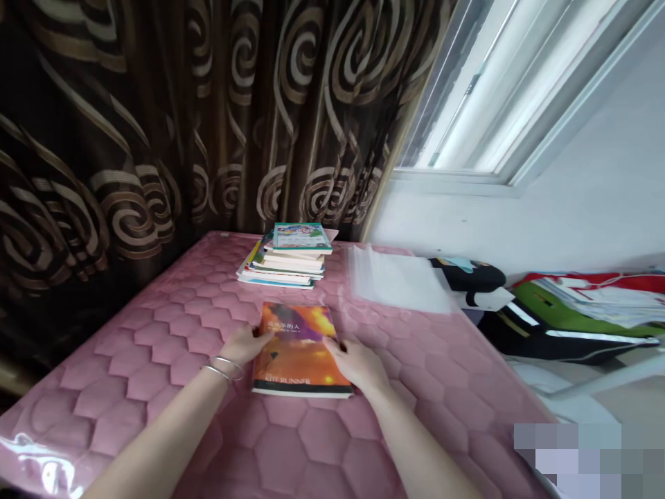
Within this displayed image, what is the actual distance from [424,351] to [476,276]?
2.503ft

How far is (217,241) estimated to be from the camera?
2.474 feet

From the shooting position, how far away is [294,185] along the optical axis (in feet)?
2.60

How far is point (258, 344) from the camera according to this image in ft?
1.11

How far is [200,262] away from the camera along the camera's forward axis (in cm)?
61.6

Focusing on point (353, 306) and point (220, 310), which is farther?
point (353, 306)

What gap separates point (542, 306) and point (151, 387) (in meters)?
1.65

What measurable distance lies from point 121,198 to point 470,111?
140.5cm

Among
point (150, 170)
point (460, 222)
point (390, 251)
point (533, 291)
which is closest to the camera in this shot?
point (150, 170)

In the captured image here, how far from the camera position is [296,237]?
0.60 metres

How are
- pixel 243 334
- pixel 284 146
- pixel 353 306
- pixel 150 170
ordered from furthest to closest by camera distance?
pixel 284 146, pixel 353 306, pixel 150 170, pixel 243 334

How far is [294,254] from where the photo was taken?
532mm

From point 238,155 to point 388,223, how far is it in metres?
0.72

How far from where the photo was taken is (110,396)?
0.25 meters

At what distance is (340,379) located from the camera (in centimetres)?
36.4

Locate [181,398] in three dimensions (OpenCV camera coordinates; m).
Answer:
(-0.184, 0.249, 0.232)

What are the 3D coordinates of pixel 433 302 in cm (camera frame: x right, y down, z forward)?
(23.5, 17.3, 63.0)

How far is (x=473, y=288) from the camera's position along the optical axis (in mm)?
1141

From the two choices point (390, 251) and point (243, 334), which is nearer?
point (243, 334)

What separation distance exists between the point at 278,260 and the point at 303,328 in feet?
0.70

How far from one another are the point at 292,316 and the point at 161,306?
1.019 ft

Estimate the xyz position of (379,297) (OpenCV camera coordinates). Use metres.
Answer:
(0.110, 0.162, 0.606)

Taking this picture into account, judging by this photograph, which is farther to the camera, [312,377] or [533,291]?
[533,291]
